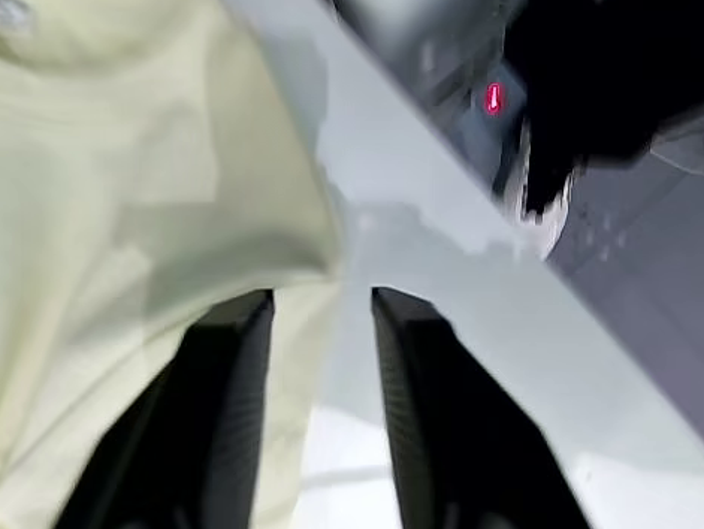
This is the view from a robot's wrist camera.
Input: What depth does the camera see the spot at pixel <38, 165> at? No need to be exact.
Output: ~6 in
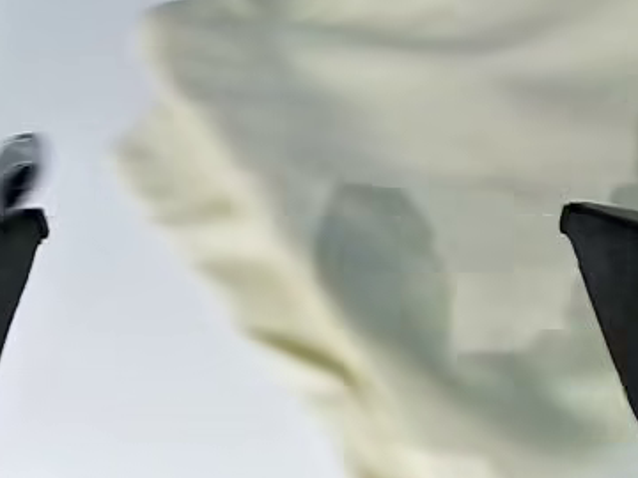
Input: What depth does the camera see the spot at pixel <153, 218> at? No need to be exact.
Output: ~10 in
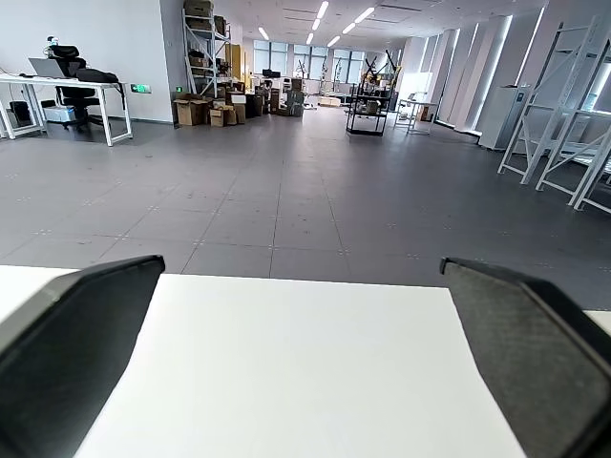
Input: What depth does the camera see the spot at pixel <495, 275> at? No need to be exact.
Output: ~3 in
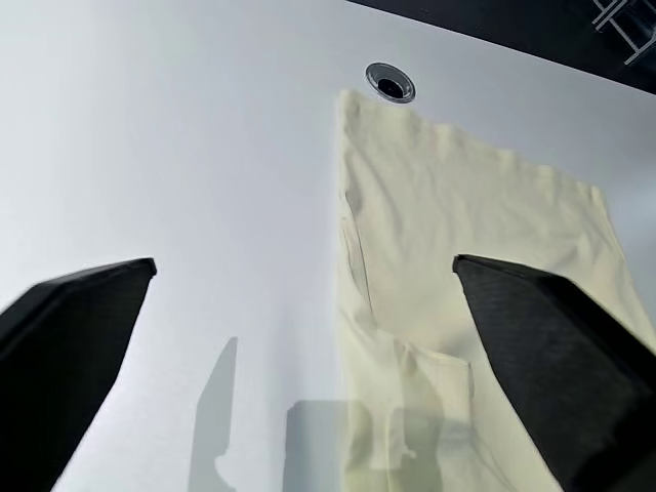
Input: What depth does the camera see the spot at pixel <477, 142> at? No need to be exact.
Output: ~13 in
